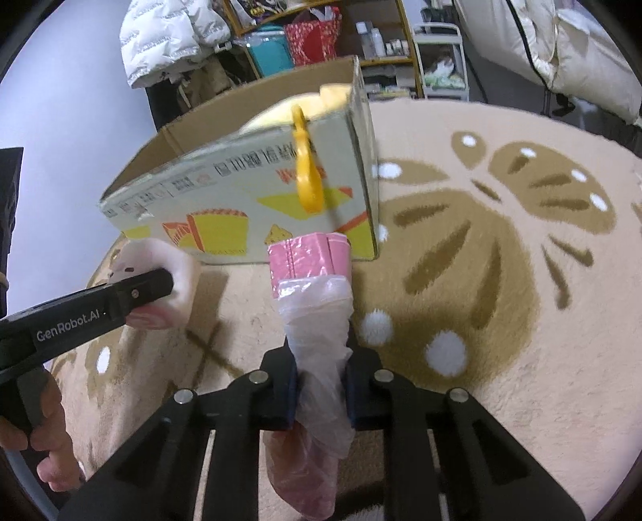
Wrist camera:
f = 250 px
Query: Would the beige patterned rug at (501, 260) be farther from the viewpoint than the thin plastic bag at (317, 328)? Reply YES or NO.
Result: YES
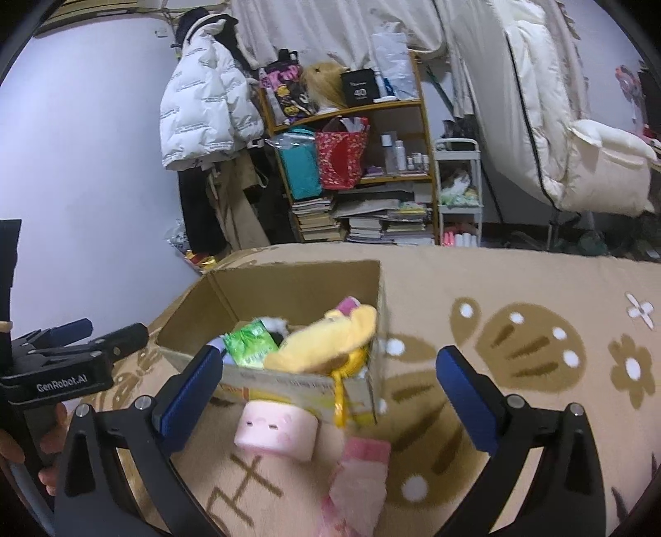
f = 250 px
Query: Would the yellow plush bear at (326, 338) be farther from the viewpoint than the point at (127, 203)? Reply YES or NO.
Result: NO
